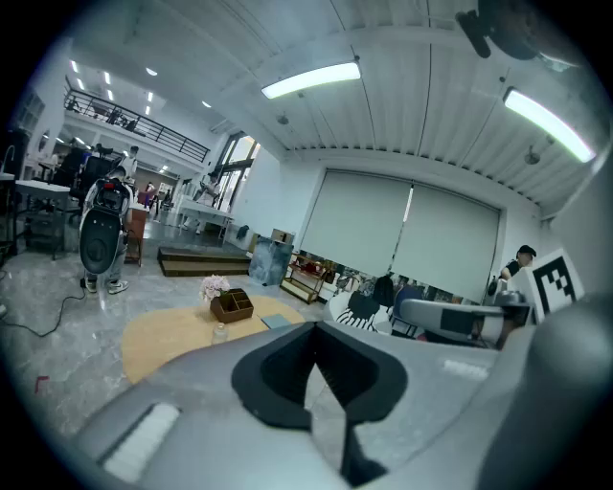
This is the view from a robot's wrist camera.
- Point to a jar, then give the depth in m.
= 219,333, 0.47 metres
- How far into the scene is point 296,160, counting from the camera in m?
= 2.87
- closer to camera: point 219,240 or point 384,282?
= point 384,282
